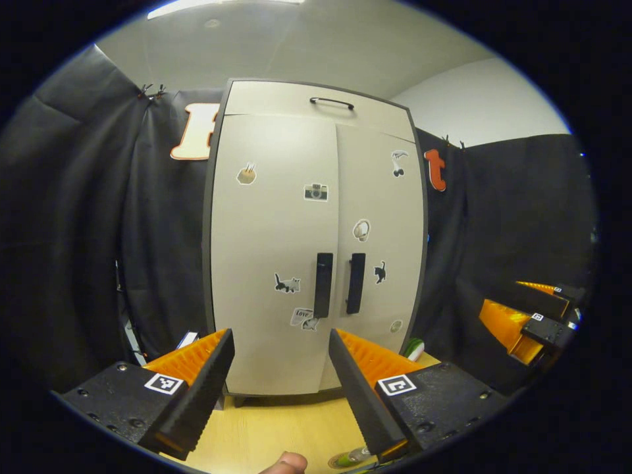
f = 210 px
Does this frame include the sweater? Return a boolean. False
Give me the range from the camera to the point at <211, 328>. 356 millimeters
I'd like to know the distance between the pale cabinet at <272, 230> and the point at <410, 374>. 346 millimeters
